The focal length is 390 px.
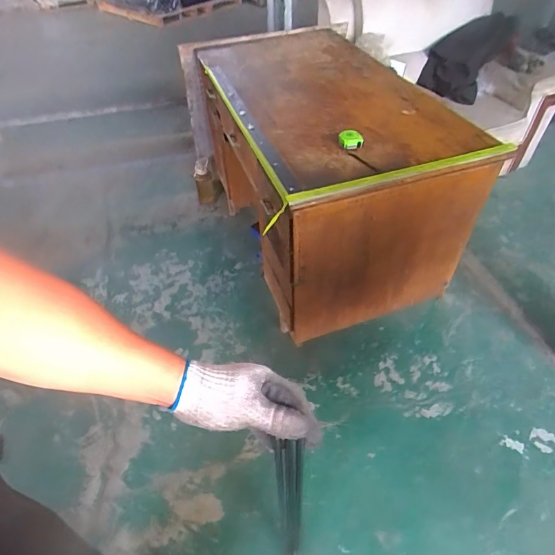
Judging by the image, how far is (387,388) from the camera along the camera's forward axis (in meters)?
1.429

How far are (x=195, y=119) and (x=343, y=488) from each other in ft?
5.910

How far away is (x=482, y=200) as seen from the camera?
113.2cm

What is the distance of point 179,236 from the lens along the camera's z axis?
6.808 feet

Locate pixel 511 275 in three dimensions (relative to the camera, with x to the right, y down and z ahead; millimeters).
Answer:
(1065, -11, 1757)

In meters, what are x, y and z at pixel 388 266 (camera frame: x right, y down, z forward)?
(0.350, -0.036, 1.208)

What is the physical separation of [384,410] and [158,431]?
2.617 feet

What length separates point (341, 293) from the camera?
122.3cm

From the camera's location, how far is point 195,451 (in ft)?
4.212

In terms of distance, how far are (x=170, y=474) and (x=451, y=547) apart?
33.15 inches

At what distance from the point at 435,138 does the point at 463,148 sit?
0.266ft

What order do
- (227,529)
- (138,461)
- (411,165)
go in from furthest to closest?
(138,461) → (227,529) → (411,165)

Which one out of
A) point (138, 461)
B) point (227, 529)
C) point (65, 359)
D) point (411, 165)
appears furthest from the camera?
point (138, 461)

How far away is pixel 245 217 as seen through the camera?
2086 mm

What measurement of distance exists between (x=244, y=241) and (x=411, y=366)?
1.024 metres

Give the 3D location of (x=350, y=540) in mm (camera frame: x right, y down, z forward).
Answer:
(211, 763, 1117)

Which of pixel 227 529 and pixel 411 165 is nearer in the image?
pixel 411 165

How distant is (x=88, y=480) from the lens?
1215 mm

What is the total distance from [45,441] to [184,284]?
81.2cm

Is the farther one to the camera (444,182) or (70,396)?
(70,396)

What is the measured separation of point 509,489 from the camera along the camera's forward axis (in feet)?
3.805

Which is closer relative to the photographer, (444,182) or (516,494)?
(444,182)

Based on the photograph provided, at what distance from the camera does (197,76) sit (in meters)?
1.741
